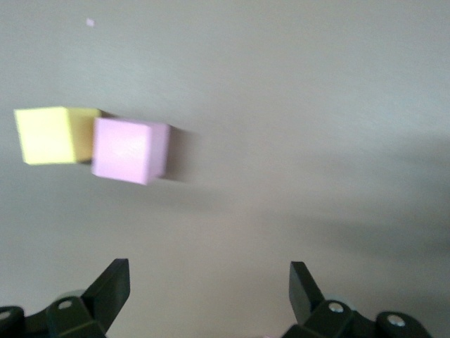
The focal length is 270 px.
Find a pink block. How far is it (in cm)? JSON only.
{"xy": [130, 150], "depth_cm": 29.0}
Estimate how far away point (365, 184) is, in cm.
32.4
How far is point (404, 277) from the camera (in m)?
0.338
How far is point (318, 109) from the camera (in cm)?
31.5
